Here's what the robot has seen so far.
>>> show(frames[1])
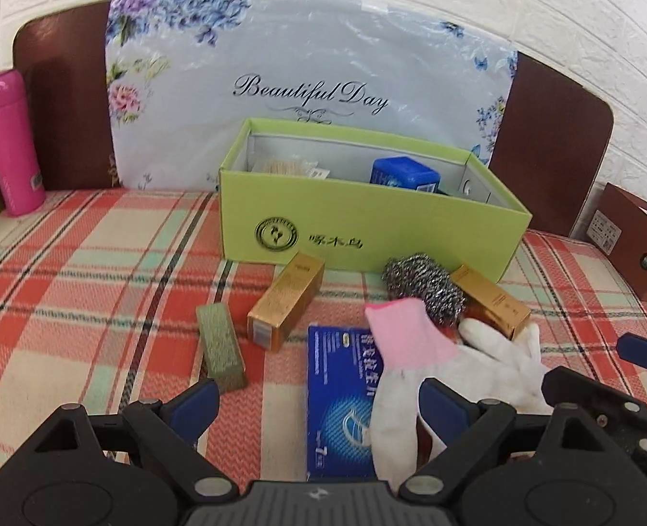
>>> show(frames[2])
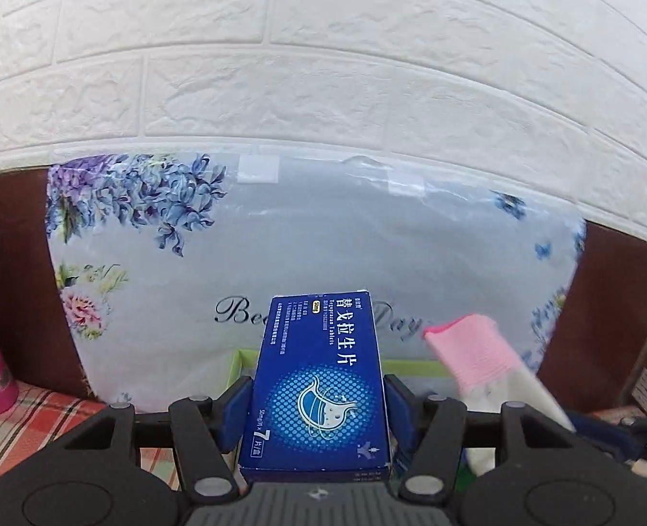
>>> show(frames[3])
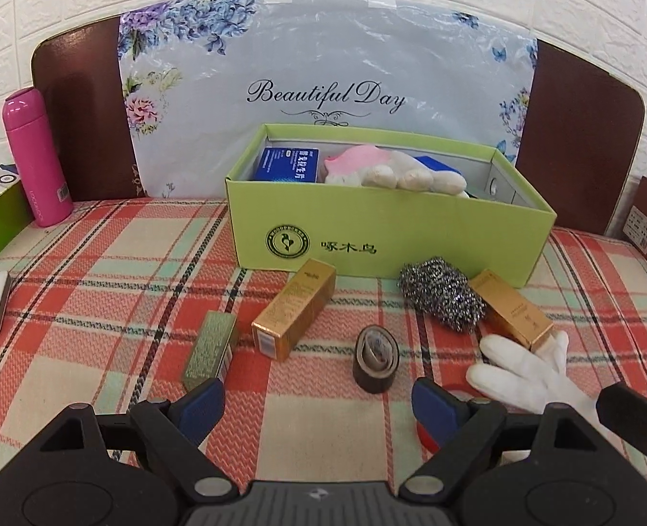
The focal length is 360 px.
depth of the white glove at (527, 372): 222 millimetres
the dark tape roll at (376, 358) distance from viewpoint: 229 millimetres
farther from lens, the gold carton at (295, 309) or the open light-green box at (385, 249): the open light-green box
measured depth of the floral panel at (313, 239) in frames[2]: 265 millimetres
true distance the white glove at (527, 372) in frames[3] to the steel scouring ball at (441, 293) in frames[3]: 91 millimetres
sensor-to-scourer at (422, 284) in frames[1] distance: 280 millimetres
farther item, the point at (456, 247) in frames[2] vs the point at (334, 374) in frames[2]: the point at (456, 247) in frames[2]
